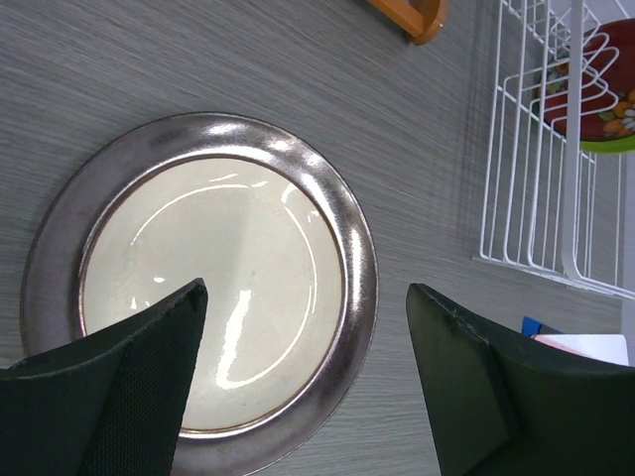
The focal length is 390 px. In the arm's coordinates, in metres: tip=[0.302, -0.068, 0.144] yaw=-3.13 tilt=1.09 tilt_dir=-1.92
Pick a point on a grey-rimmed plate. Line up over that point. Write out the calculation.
Grey-rimmed plate: at (175, 141)
Where the gripper would land: (200, 285)
Error right in the image ≈ -0.027 m
Error up in the image ≈ 0.082 m
Image right, in the arm's axes = (cos(yaw), sin(yaw)) = (cos(-3.13), sin(-3.13)) = (-1.000, -0.012)
Image up, in the arm's axes = (-sin(yaw), cos(yaw)) = (0.012, -1.000)
Move = error right × image right + error up × image up = -0.027 × (-1.000, -0.012) + 0.082 × (0.012, -1.000) = (0.028, -0.082) m
Goal = tip + move = (0.302, -0.068) + (0.028, -0.082) = (0.330, -0.150) m
Length of the move = √(0.028² + (-0.082)²) = 0.087 m
Lined up to begin with (within 0.02 m)? 0.087 ≥ 0.02, so no
